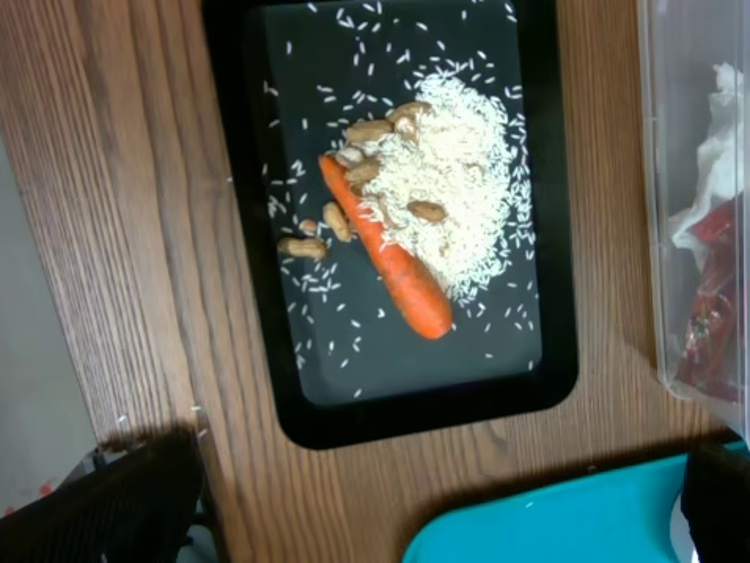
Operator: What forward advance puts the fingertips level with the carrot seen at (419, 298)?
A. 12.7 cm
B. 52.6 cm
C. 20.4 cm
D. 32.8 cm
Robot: C
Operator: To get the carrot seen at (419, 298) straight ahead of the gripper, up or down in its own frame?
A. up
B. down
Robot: B
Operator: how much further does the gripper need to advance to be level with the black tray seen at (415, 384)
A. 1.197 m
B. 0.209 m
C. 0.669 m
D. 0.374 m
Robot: B
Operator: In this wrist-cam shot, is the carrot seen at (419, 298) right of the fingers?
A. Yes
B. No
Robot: B
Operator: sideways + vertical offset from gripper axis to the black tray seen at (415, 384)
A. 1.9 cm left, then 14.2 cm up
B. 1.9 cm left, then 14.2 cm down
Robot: B
